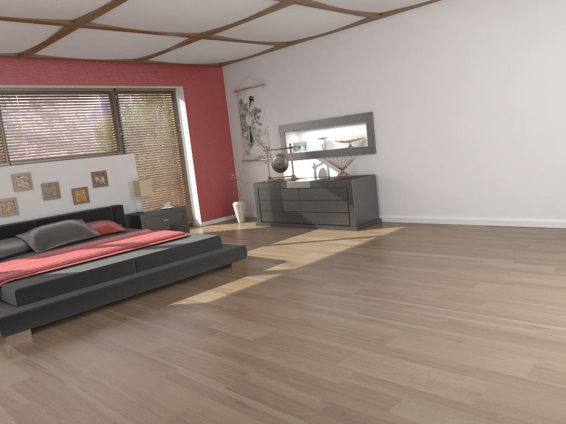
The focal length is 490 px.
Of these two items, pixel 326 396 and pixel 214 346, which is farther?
pixel 214 346

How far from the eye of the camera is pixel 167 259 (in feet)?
14.0

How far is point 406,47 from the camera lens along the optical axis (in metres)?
5.54

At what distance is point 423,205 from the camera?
5.74m

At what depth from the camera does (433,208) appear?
5657mm

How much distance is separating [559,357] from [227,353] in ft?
5.38

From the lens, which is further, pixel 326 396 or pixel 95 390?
pixel 95 390

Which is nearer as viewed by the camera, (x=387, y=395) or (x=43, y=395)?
(x=387, y=395)

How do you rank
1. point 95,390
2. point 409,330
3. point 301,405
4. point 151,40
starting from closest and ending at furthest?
1. point 301,405
2. point 95,390
3. point 409,330
4. point 151,40

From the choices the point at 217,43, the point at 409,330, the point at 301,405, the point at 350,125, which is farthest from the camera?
the point at 350,125

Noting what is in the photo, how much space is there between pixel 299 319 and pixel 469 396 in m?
1.27

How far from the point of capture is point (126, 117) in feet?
22.4

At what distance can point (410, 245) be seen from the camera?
474cm

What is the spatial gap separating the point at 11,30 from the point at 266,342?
3.60 meters

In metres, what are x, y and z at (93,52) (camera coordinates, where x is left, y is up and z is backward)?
(2.07, 1.75, -5.36)

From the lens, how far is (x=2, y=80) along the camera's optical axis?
5.49m

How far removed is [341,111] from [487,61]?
1.89 meters

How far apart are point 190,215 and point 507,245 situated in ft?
15.4

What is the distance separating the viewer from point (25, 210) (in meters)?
5.59

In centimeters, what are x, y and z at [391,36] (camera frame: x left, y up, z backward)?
(-125, 203, -564)

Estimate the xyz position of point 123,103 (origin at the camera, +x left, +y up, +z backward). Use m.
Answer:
(2.19, 1.49, -6.73)

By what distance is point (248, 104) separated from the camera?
7.44 metres

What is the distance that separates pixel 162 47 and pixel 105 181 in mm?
1852
